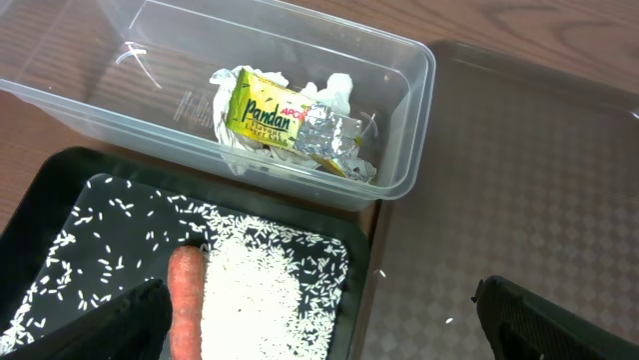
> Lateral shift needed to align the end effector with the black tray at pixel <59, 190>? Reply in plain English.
I'd say 220 mm left.
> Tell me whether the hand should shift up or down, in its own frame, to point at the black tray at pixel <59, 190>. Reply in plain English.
You'd move down.
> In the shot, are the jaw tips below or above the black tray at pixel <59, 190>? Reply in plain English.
In the shot, the jaw tips are below the black tray at pixel <59, 190>.
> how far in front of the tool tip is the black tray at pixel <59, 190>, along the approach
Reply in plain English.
166 mm from the fingertips.
